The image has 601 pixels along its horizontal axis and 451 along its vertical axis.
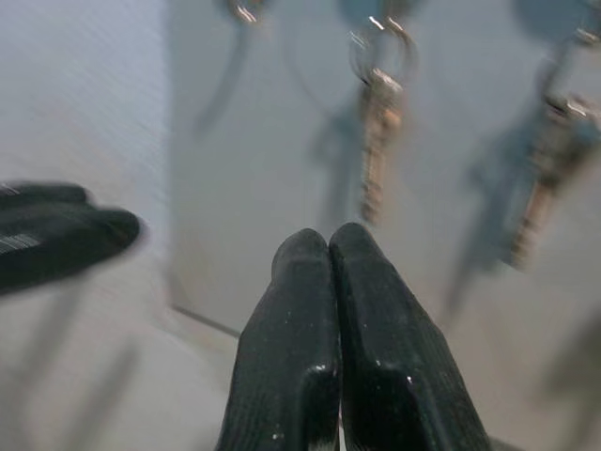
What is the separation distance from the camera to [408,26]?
0.437 ft

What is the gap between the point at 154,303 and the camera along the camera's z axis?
0.860 feet

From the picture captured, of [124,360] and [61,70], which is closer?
[61,70]

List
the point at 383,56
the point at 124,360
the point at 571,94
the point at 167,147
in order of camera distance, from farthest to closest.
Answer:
the point at 124,360
the point at 167,147
the point at 383,56
the point at 571,94

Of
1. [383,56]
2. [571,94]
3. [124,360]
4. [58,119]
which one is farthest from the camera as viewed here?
[124,360]

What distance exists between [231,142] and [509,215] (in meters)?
0.127

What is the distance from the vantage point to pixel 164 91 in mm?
203

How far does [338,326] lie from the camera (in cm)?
6.6

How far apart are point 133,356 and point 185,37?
0.769 feet

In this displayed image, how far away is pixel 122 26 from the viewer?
0.671 feet

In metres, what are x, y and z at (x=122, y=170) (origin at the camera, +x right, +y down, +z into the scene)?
(-0.111, -0.033, 0.238)

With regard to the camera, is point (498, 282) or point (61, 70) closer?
point (498, 282)

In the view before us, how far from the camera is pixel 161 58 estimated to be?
197 millimetres

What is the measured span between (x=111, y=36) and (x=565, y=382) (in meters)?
0.274

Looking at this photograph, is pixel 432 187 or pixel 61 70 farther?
pixel 61 70

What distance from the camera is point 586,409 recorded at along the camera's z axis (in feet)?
0.486

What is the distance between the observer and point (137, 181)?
23.4 cm

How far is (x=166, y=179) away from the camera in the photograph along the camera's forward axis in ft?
0.727

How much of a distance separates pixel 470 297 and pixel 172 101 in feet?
0.569

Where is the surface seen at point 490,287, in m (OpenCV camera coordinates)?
(0.075, 0.025, 0.148)

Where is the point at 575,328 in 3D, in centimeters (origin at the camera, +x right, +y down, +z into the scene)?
(10.1, 3.8, 13.9)

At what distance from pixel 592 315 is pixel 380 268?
0.360ft

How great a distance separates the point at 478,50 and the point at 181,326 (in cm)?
22.9
